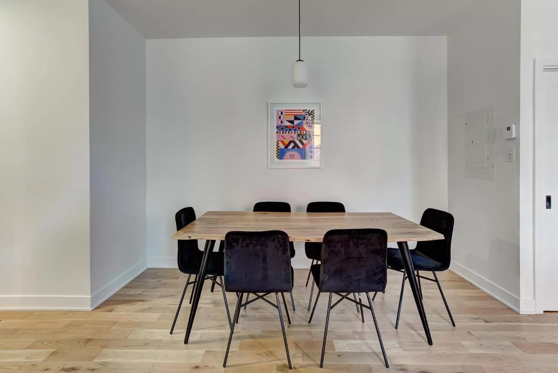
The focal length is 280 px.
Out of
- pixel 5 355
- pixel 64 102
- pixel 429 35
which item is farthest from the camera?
pixel 429 35

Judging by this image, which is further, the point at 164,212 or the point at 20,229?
the point at 164,212

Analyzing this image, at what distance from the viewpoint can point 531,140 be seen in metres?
2.40

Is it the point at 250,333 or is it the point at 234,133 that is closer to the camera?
the point at 250,333

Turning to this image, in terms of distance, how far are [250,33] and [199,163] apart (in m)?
1.71

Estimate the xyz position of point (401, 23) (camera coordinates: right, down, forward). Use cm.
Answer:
(139, -184, 321)

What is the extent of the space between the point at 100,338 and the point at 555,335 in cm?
333

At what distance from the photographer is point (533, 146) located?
239 centimetres

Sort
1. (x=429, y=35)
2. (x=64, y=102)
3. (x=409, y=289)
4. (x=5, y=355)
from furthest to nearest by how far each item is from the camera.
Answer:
(x=429, y=35)
(x=409, y=289)
(x=64, y=102)
(x=5, y=355)

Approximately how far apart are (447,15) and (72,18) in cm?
368

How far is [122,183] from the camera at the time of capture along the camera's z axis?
10.0ft

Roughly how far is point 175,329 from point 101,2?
3.02 metres

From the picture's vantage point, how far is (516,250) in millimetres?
2469

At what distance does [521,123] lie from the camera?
241 centimetres

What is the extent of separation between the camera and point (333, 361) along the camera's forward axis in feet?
5.93

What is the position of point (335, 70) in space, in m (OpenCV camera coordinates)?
(0.71, -1.45, 3.55)

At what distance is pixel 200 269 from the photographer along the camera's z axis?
80.4 inches

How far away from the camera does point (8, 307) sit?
249cm

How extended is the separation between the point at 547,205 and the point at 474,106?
1.21 meters

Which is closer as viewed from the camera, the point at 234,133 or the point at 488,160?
the point at 488,160

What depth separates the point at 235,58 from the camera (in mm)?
3557

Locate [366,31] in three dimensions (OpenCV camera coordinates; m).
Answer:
(1.04, -1.86, 3.38)

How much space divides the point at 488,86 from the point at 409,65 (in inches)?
39.1
